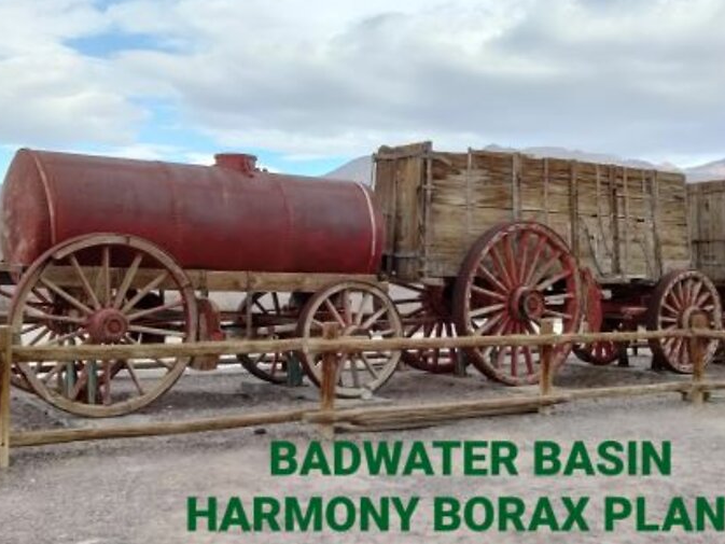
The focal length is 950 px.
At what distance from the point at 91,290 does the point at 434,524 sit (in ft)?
16.7

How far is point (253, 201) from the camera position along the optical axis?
1085 centimetres

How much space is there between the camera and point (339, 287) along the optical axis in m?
11.2

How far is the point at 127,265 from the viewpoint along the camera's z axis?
10253mm

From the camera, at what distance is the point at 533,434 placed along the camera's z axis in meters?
9.26

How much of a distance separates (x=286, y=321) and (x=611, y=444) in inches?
197

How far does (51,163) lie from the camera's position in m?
9.95

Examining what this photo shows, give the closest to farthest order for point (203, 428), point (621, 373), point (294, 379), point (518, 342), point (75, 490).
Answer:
point (75, 490) → point (203, 428) → point (518, 342) → point (294, 379) → point (621, 373)

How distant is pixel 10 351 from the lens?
24.5 feet

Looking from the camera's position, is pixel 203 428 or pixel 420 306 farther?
pixel 420 306

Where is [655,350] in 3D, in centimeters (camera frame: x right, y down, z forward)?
(444, 119, 1399)

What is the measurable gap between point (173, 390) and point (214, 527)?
6.29m

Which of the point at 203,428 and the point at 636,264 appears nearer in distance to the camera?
the point at 203,428

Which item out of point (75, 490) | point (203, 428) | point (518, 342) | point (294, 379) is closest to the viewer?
point (75, 490)

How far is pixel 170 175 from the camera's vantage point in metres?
10.5

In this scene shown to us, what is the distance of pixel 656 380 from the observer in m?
13.8

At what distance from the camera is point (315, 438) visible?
8.79 metres

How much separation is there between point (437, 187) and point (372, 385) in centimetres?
280

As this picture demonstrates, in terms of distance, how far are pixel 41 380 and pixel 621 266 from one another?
27.1ft

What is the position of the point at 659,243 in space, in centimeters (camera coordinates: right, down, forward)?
(459, -44, 1430)

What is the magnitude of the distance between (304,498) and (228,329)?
536cm

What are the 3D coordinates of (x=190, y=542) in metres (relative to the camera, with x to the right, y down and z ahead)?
(-1.02, 1.61, 5.71)

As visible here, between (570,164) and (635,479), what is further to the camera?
(570,164)
